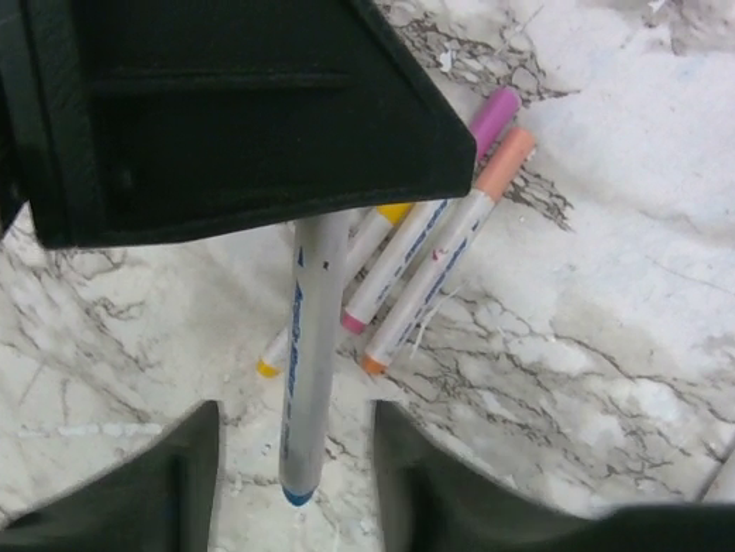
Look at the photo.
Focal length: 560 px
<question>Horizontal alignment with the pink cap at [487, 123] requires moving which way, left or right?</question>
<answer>Right.</answer>
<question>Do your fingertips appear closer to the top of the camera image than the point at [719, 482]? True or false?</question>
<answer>True.</answer>
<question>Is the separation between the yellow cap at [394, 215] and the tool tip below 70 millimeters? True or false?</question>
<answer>False.</answer>
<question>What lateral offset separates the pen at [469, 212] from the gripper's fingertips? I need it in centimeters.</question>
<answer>Right by 7.1 centimeters.</answer>
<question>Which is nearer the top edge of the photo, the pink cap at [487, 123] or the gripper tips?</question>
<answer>The pink cap at [487, 123].</answer>
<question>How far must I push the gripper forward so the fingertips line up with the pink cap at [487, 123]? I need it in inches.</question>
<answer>Roughly 5.5 inches.</answer>
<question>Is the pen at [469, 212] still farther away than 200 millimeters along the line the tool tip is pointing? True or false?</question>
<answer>False.</answer>
